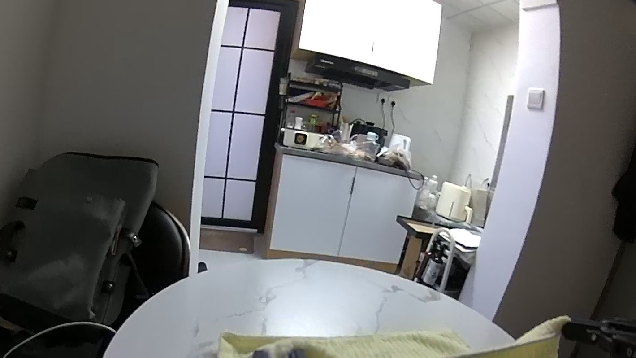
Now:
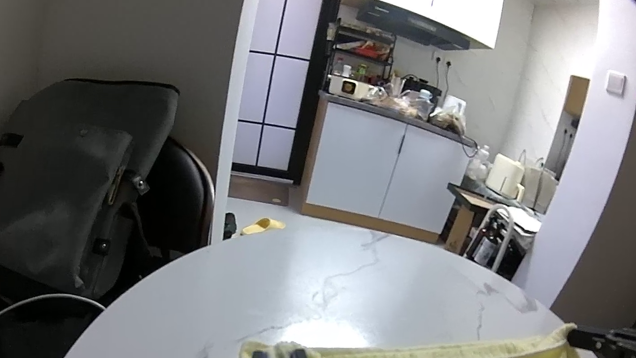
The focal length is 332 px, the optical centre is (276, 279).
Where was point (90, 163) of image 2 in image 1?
[96, 224]
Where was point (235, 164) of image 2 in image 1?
[204, 218]
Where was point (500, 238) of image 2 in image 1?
[445, 258]
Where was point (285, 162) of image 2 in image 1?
[248, 212]
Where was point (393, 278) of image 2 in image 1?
[315, 287]
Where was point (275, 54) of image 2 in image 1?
[233, 111]
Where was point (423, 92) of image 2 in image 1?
[370, 134]
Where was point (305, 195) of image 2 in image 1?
[268, 242]
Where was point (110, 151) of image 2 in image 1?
[111, 214]
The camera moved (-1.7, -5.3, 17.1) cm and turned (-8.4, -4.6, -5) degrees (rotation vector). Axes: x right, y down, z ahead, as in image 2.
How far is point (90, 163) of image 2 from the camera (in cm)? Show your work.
In image 1: (96, 224)
Lens distortion: too large to triangulate
Depth ≈ 44.1 cm
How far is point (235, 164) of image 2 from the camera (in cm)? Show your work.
In image 1: (204, 218)
Lens distortion: small
Without the rotation = (204, 218) rotated by (8.4, 4.6, 5) degrees = (237, 162)
Shift in x = 237 − 235 = 2 px, too small to triangulate
Depth ≈ 242.3 cm
